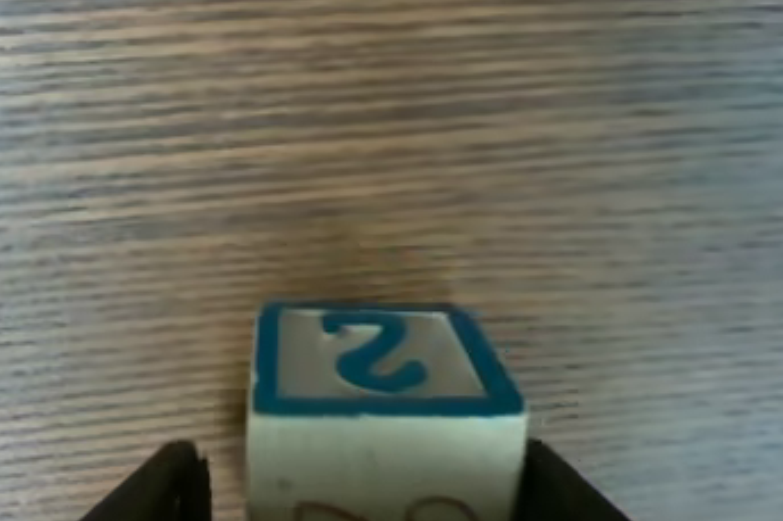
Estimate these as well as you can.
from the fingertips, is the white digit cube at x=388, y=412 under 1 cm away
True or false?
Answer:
false
